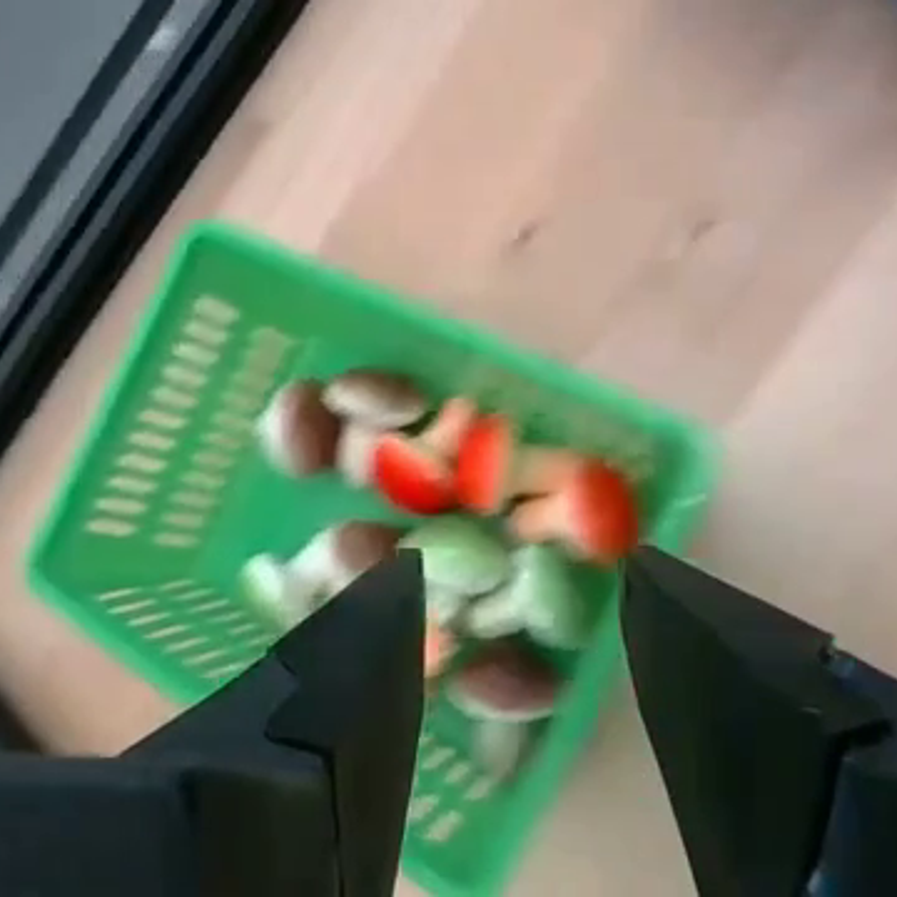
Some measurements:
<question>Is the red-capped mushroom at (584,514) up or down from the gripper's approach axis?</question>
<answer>down</answer>
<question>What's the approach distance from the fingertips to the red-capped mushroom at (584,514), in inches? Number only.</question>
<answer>3.6</answer>
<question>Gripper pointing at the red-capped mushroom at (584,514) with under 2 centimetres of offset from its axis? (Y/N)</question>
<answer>N</answer>
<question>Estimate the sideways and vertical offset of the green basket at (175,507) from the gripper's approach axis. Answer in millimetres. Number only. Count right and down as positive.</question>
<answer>[-93, 44]</answer>
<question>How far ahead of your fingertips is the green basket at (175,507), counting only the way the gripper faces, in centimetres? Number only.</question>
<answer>13.1</answer>
